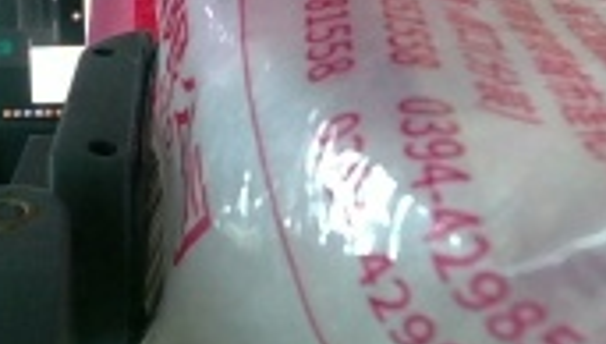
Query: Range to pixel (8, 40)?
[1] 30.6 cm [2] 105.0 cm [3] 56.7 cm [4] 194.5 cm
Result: 4
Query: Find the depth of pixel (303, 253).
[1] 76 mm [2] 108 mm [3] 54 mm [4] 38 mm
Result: 1
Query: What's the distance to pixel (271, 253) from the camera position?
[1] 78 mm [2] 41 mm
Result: 1
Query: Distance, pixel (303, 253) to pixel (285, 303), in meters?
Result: 0.005 m
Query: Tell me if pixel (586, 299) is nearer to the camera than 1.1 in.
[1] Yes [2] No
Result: 2
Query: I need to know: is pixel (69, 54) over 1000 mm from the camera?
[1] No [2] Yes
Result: 2
